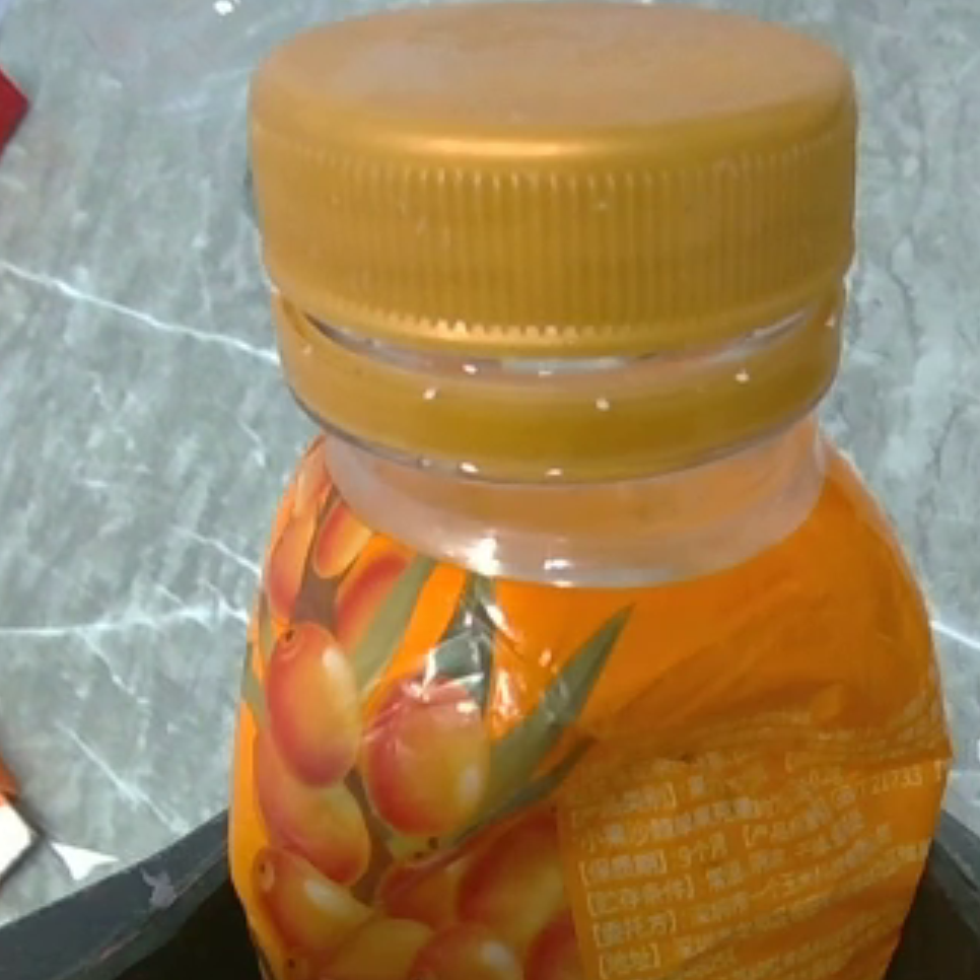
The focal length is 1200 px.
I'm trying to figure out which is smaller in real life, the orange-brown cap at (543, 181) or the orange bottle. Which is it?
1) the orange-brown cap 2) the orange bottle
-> 1
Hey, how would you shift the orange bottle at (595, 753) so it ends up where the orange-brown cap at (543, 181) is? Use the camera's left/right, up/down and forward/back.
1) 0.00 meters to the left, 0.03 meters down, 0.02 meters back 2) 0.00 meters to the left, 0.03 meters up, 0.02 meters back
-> 2
